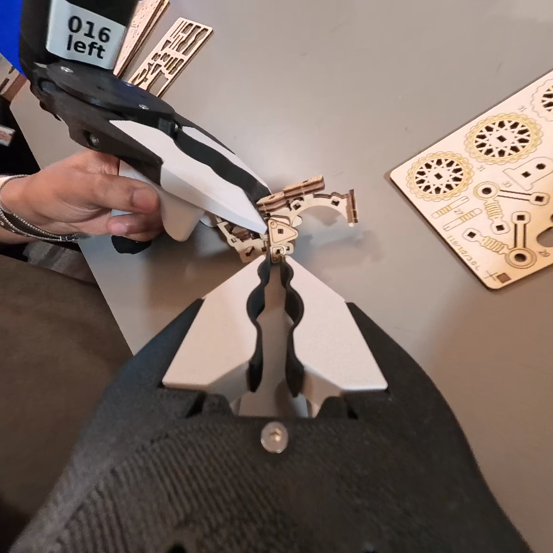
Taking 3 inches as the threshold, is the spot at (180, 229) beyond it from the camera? yes
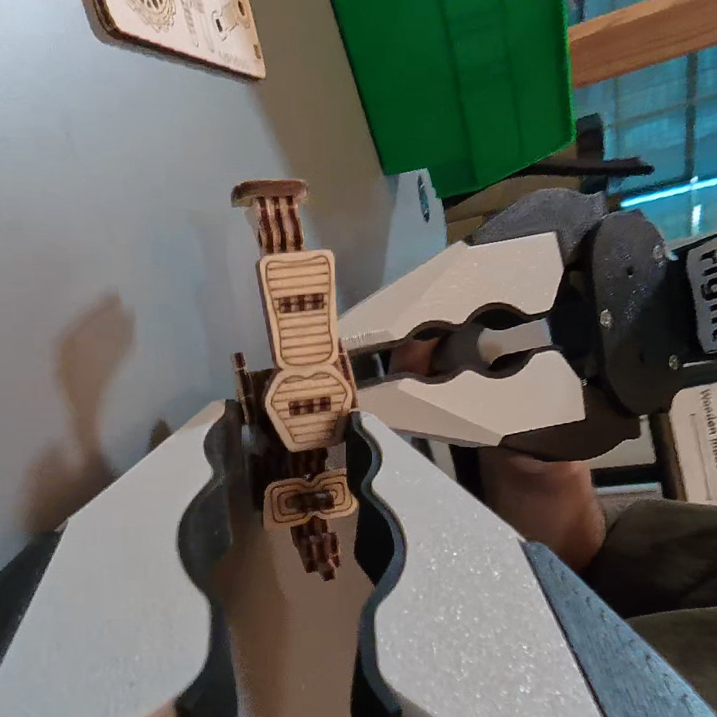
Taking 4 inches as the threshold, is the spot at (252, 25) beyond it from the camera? yes
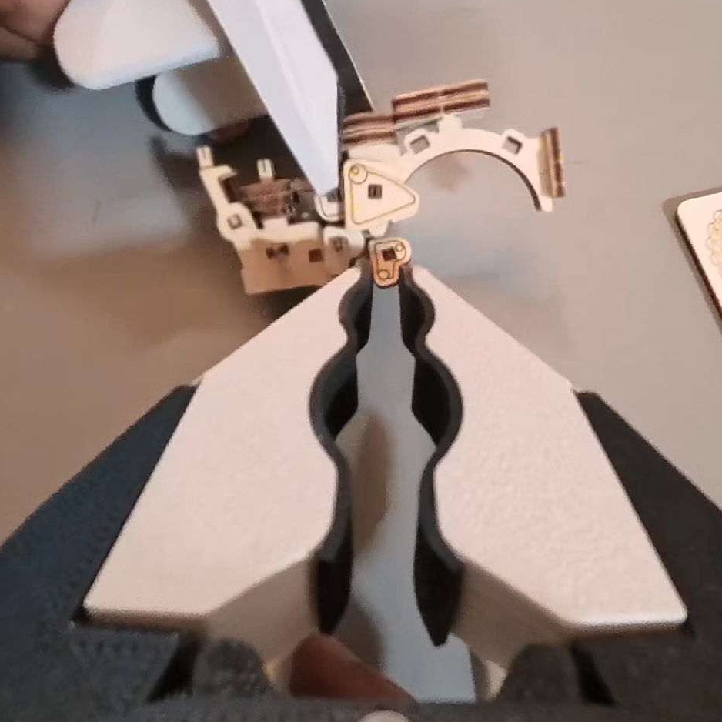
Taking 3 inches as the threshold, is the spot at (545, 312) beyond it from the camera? yes
